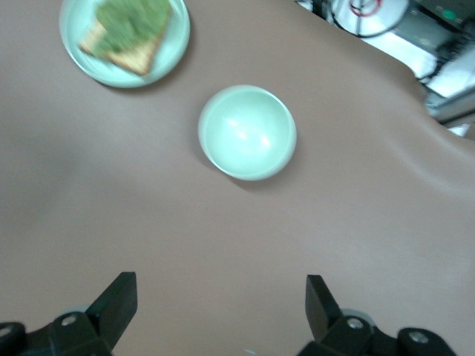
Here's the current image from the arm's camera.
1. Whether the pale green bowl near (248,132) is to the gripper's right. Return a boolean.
True
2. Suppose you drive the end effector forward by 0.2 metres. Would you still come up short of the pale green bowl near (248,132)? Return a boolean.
True
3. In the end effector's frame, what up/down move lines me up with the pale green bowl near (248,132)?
Up: 0.113 metres
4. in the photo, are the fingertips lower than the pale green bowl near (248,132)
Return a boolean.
True
